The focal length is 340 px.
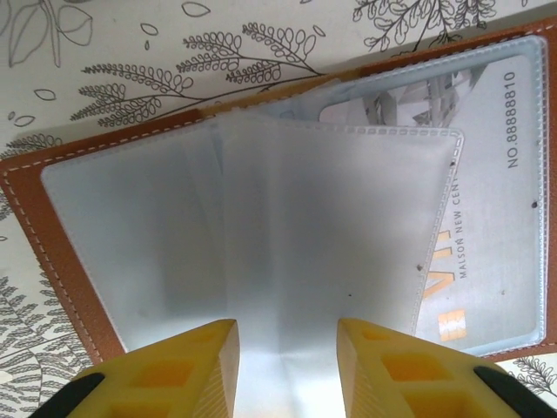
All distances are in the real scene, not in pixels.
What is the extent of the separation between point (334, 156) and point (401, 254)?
0.123ft

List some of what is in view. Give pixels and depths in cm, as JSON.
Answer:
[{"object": "brown card holder", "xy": [34, 226], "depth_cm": 10.5}, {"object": "pale grey credit card", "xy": [497, 219], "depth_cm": 10.2}]

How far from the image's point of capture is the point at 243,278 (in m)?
0.106

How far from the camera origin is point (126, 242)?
4.12 inches

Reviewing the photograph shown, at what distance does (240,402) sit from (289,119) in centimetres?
10.1

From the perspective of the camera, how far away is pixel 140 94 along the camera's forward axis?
0.093m

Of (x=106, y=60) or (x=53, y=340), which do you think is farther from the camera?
(x=53, y=340)

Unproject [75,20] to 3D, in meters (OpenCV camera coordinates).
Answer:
(-0.054, -0.049, 0.087)

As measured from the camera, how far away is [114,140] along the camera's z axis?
0.317 ft

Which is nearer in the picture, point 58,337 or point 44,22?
point 44,22

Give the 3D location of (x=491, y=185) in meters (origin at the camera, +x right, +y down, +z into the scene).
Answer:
(0.061, -0.007, 0.098)

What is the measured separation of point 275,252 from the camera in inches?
4.05

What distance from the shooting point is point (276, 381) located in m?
0.120

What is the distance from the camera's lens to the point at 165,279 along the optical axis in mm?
108

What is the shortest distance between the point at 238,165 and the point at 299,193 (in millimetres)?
19

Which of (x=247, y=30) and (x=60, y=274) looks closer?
(x=247, y=30)

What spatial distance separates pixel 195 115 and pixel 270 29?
1.20 inches

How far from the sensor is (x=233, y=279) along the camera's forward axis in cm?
10.7
